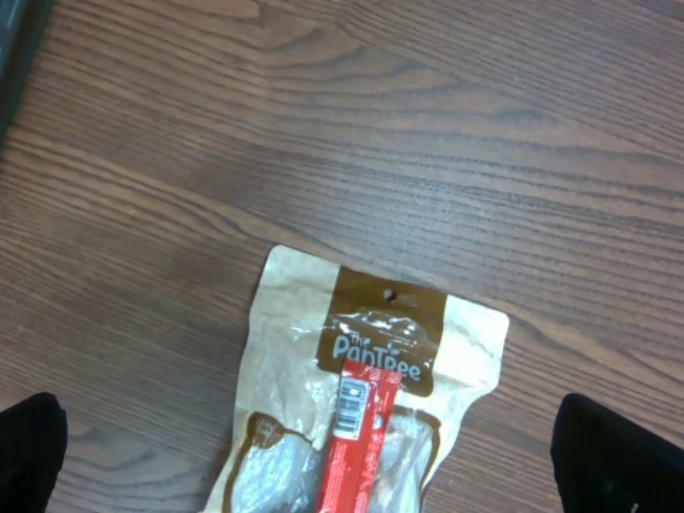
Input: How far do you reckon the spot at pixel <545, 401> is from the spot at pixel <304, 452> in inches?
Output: about 6.1in
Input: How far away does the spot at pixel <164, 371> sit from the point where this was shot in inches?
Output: about 11.1in
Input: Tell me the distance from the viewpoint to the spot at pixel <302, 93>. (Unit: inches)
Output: about 11.2in
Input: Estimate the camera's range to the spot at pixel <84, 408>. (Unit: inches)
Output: about 10.9in
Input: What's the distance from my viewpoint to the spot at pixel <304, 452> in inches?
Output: about 10.7in
